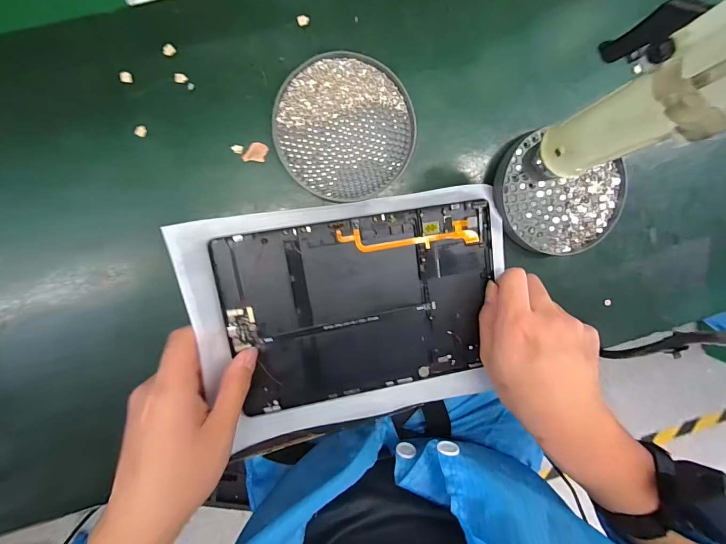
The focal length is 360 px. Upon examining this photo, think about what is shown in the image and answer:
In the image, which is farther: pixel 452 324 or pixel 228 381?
pixel 452 324

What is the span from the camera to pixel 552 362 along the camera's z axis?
28.1 cm

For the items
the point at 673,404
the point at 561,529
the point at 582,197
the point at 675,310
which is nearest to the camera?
the point at 561,529

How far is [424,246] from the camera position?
0.320 m

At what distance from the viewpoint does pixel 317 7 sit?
0.293 m

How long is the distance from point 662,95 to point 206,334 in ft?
1.002

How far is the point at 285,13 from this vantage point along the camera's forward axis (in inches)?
11.48

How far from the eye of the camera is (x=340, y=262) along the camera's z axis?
31.0 centimetres

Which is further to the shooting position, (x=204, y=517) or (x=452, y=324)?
(x=204, y=517)

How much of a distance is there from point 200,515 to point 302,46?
792mm

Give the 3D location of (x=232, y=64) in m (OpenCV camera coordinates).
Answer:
(-0.106, -0.169, 0.295)

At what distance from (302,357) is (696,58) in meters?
0.299

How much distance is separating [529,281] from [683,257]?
0.192 metres

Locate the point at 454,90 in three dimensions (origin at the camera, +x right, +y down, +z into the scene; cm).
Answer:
(8.1, -16.2, 32.6)

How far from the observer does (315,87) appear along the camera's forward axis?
0.293 meters

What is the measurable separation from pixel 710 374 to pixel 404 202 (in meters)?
1.571

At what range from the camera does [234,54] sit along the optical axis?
29.4cm

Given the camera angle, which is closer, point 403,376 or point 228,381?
point 228,381

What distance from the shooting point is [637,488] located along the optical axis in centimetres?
28.0

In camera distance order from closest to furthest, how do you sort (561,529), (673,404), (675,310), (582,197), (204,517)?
(561,529) → (582,197) → (675,310) → (204,517) → (673,404)

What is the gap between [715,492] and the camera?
244 mm

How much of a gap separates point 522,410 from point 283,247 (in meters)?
0.236

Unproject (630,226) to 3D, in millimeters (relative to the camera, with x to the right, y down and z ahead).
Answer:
(264, -45, 359)
